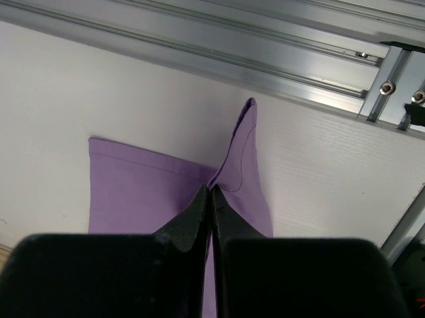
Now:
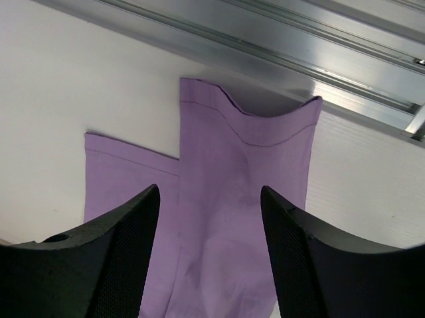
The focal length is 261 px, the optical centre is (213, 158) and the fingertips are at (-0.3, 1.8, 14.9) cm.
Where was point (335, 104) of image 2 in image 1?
[300, 97]
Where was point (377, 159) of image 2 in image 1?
[340, 140]
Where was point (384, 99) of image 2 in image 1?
[338, 88]
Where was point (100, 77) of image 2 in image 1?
[99, 88]
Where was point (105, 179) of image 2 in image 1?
[108, 180]
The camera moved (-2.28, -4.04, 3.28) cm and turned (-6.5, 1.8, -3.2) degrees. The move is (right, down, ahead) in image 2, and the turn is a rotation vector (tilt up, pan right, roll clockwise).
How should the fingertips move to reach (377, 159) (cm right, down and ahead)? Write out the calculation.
Match in image 1: (340, 140)
Lens distortion: small
Corrected for the turn = (340, 140) rotated by (6.5, -1.8, 3.2) degrees = (333, 117)
Disparity in x = 333 - 377 = -44 px
Pixels from centre = 333 - 213 = 120 px
Depth = (focal length × move right - pixels from centre × move ahead) / disparity = (261 × (-2.28) - 120 × 3.28) / (-44) = (-595.08 - 393.6) / (-44) = -988.68 / (-44) = 22.5 cm
Right of the camera ≈ 14.3 cm
Down from the camera ≈ 0.1 cm
Offset = (right, down, depth) - fingertips = (14.3, 0.1, 22.5) - (-0.3, 1.8, 14.9) = (14.6, -1.7, 7.6) cm
Between the fingers? no
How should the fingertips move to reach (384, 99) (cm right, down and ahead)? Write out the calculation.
Match in image 1: (338, 88)
Lens distortion: small
Corrected for the turn = (338, 88) rotated by (6.5, -1.8, 3.2) degrees = (337, 64)
Disparity in x = 337 - 384 = -47 px
Pixels from centre = 337 - 213 = 124 px
Depth = (focal length × move right - pixels from centre × move ahead) / disparity = (261 × (-2.28) - 124 × 3.28) / (-47) = (-595.08 - 406.72) / (-47) = -1001.8 / (-47) = 21.3 cm
Right of the camera ≈ 14.1 cm
Down from the camera ≈ -5.0 cm
Offset = (right, down, depth) - fingertips = (14.1, -5.0, 21.3) - (-0.3, 1.8, 14.9) = (14.4, -6.8, 6.4) cm
Between the fingers? no
